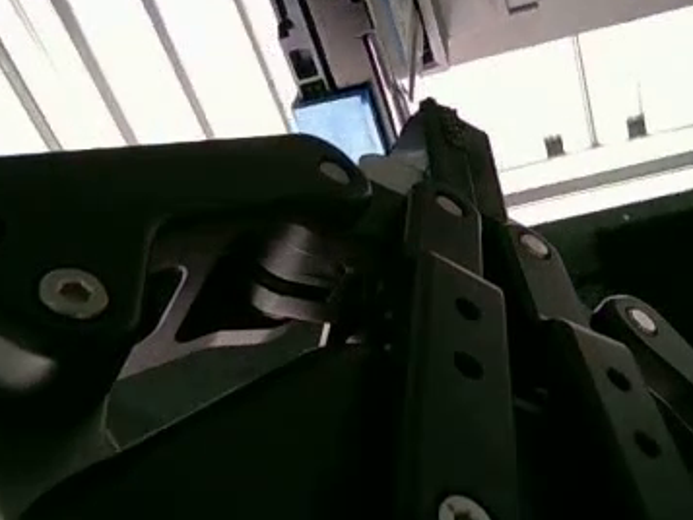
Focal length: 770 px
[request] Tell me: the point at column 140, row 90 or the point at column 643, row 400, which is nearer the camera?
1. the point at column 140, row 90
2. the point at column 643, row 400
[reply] 2
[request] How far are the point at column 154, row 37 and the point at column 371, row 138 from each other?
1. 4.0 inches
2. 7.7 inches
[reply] 2
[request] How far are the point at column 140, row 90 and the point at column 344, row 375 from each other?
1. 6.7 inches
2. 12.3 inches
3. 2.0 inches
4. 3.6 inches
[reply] 2
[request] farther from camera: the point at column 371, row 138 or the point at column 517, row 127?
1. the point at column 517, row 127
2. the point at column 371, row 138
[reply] 1
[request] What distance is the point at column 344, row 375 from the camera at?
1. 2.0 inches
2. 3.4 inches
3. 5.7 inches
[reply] 2
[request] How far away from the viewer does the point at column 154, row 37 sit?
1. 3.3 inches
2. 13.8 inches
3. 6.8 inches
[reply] 2
